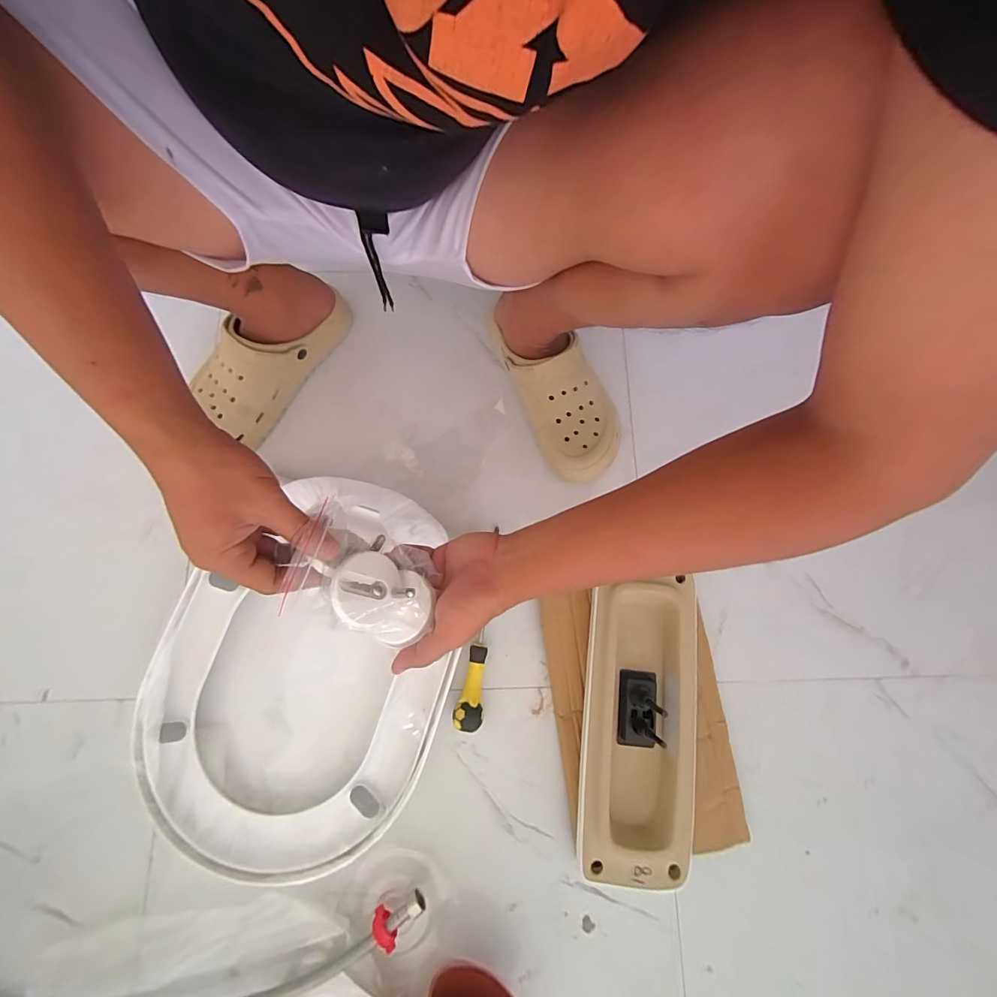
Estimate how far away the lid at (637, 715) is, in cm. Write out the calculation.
Edges: (645, 580), (633, 887)
True span ≈ 36.0 cm
Apparent span = √((645 − 633)² + (887 − 580)²) = 307 px
Focal length ≈ 420 px
Depth = focal length × true span ÷ apparent span = 420 × 36.0 ÷ 307 = 49.3 cm
